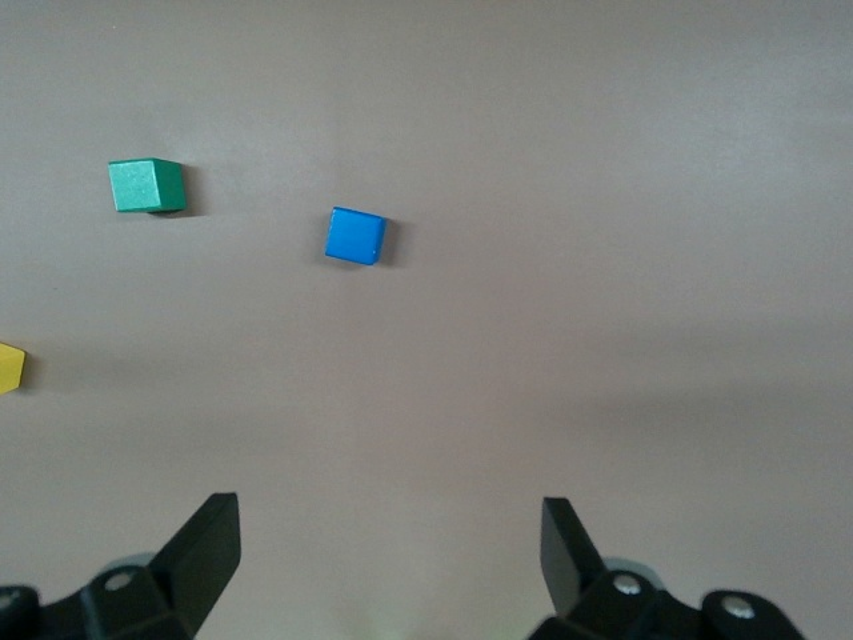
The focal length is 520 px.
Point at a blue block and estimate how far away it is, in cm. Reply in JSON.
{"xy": [356, 232], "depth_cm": 51.5}
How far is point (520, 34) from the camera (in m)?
0.51
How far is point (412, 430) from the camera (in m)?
0.60
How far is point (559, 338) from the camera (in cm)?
56.9
